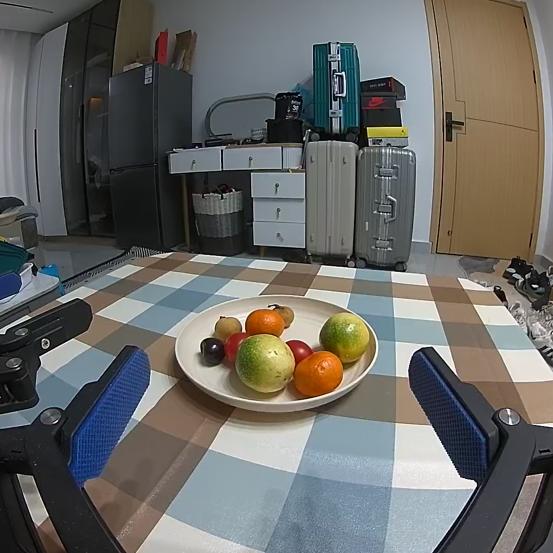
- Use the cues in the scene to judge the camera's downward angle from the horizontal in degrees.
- 20 degrees
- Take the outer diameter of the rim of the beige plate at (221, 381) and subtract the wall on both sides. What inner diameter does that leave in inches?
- 7.3 inches
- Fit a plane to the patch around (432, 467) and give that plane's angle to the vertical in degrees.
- 90 degrees
